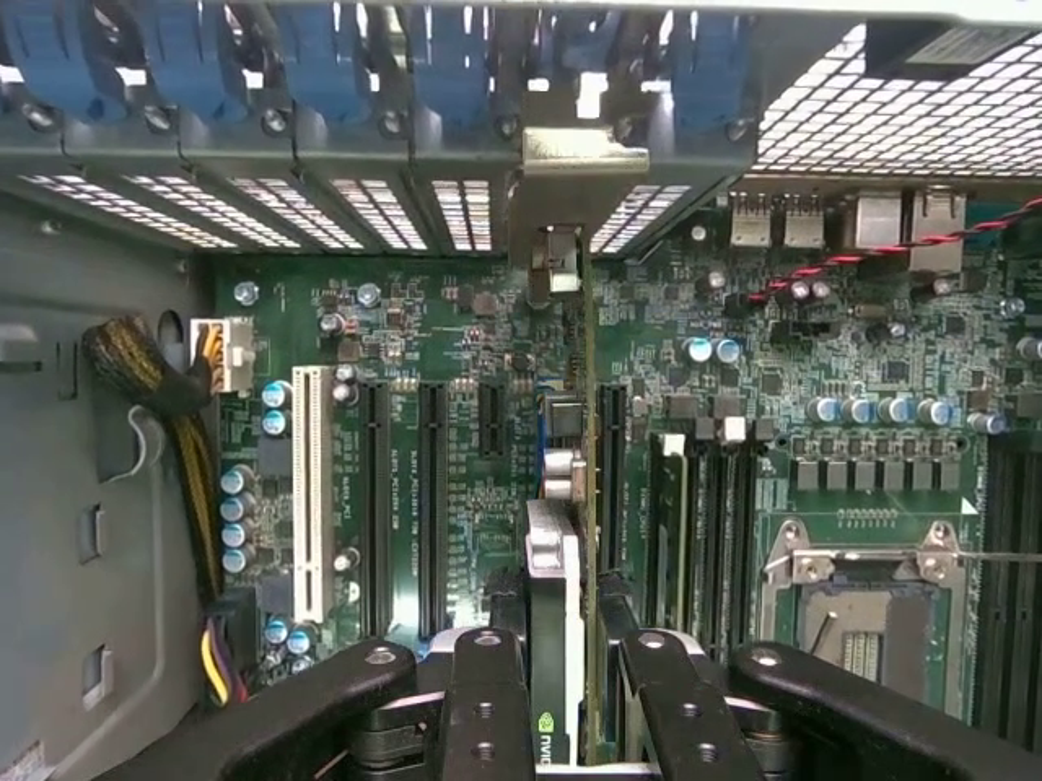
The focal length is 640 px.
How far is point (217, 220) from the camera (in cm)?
16.5
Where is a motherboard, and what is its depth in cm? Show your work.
Position in the image: (793, 440)
Opposite edges: (220, 430), (986, 467)
Size in the image = sqrt((986 - 220)^2 + (467 - 430)^2) = 767 px
Real size ≈ 27.4 cm
Depth = focal length * real size / size in the image = 640 * 27.4 / 767 = 22.9 cm
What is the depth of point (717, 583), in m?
0.227
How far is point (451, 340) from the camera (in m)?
0.222
